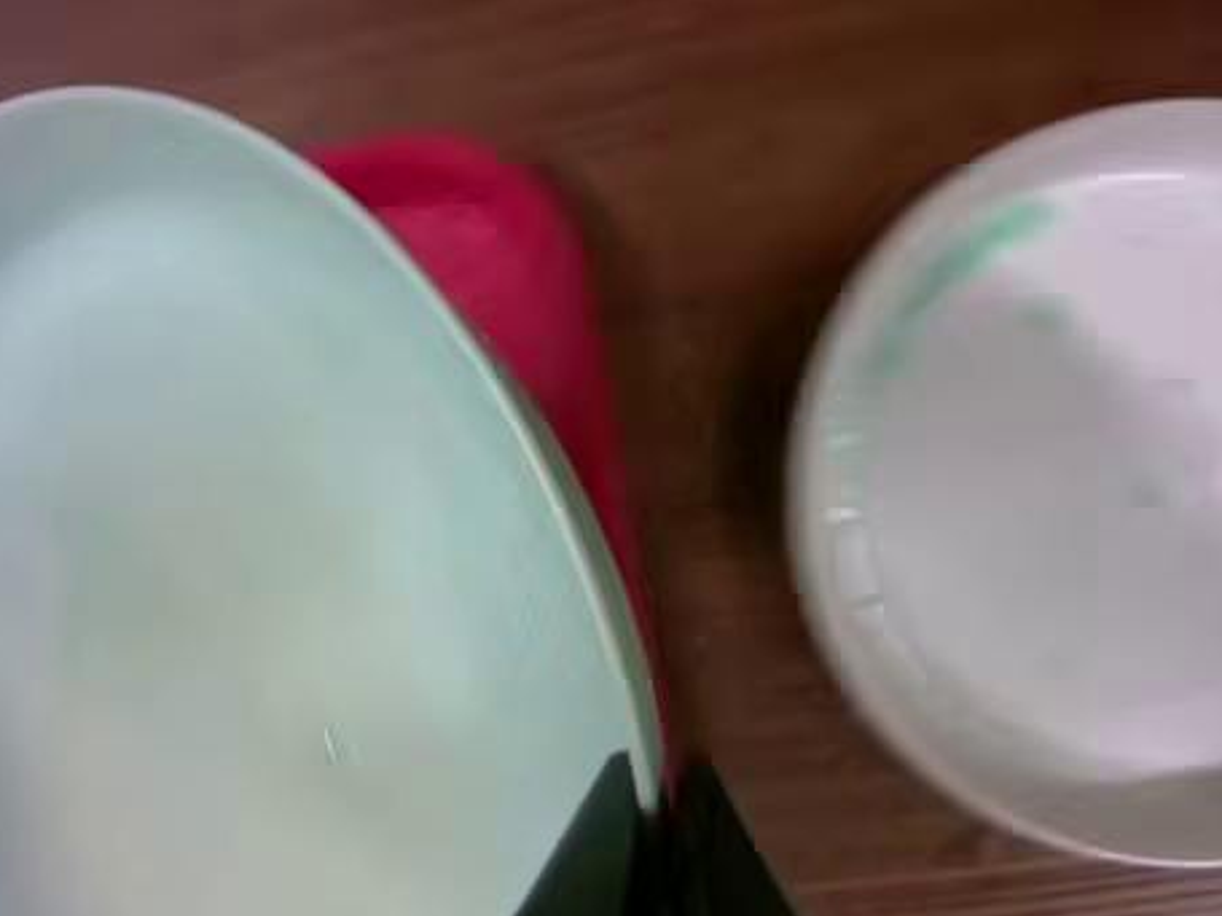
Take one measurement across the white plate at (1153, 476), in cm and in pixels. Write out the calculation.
Real size ≈ 18.3 cm
Opposite edges: (1158, 103), (1158, 863)
Apparent size = 863 - 103 = 760 px
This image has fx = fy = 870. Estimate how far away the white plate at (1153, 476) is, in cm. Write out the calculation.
Distance from the camera = focal length × real size / apparent size = 870 × 18.3 / 760 = 20.9 cm
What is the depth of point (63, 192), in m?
0.134
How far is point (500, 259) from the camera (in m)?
0.250
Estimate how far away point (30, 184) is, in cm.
13.4
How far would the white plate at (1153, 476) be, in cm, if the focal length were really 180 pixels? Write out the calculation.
Distance from the camera = focal length × real size / apparent size = 180 × 18.3 / 760 = 4.3 cm
